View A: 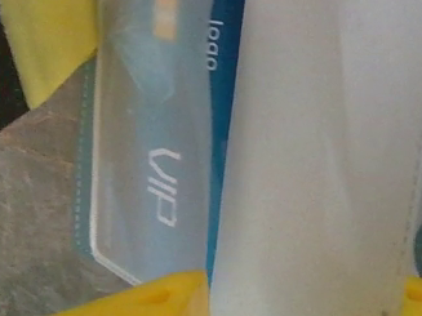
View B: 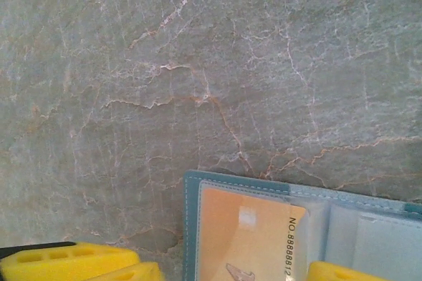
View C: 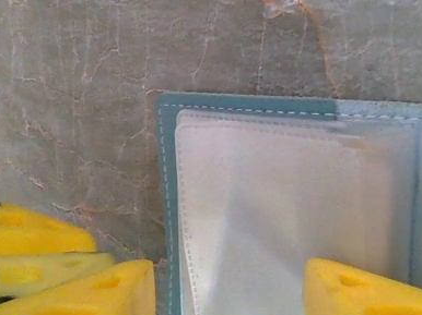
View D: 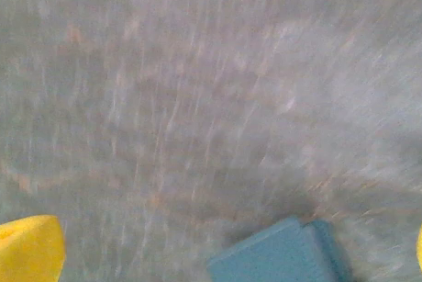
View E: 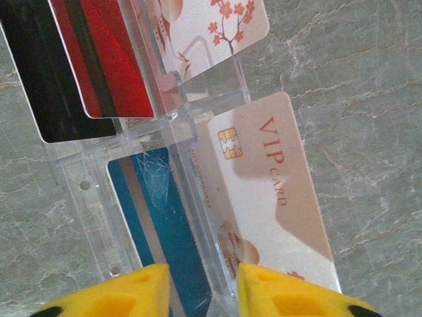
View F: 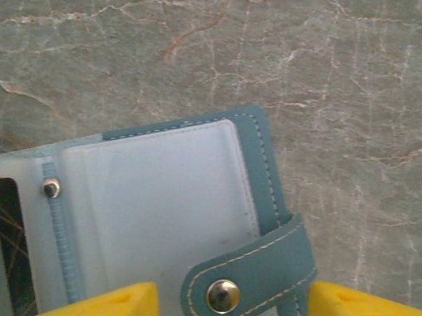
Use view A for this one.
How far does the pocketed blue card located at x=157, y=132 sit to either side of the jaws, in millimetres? 34 to the left
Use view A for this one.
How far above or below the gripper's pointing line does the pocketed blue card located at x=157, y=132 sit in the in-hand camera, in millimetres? 7 up
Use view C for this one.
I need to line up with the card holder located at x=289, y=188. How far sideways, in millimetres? 14 to the right
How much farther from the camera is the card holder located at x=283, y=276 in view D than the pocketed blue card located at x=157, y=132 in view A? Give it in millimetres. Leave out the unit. 65
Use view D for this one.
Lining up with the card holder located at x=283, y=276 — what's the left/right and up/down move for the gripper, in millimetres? 24 to the right, 104 down
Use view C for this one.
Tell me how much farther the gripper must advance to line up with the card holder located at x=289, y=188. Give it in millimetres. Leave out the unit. 16
